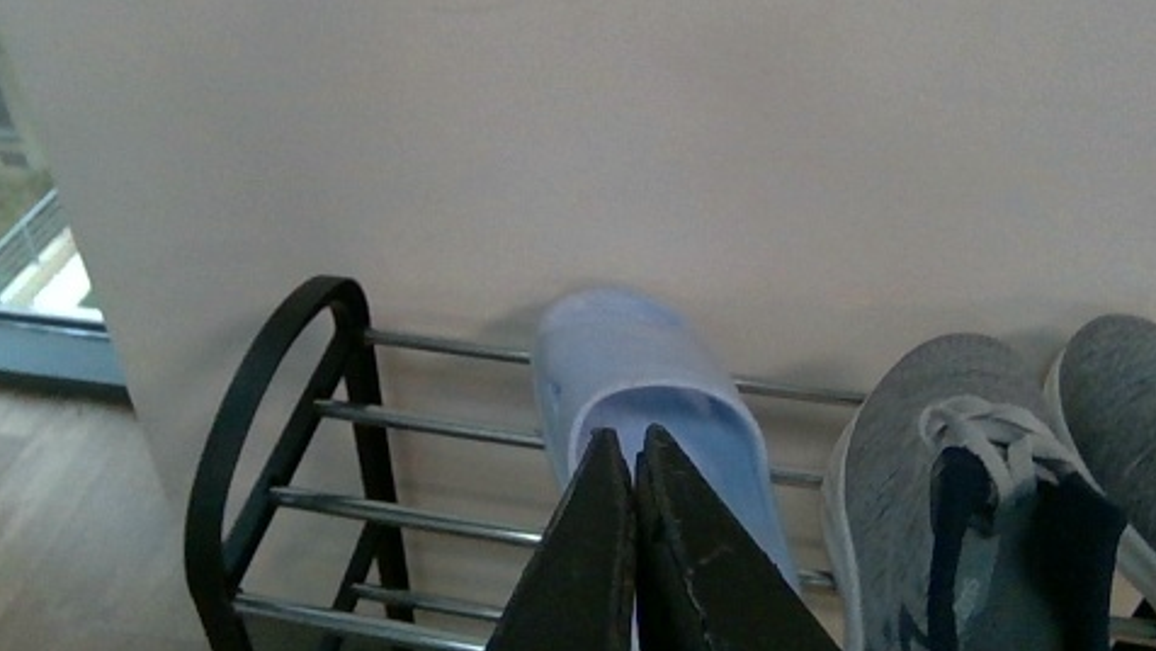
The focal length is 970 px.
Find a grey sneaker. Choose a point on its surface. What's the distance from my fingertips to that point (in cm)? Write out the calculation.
Where the fingertips would meet: pixel (630, 457), depth ≈ 10.0 cm
Grey sneaker: pixel (972, 545), depth ≈ 34.4 cm
Ahead = object depth − fingertip depth = 34.4 − 10.0 = 24.4 cm
Right of the fingertips ≈ 14.2 cm
Down from the fingertips ≈ 8.7 cm
Straight-line distance = √(ahead² + right² + down²) = √(24.4² + 14.2² + 8.7²) = 29.5 cm
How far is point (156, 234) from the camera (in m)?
0.578
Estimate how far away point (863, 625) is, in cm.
35.0
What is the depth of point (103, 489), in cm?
126.7
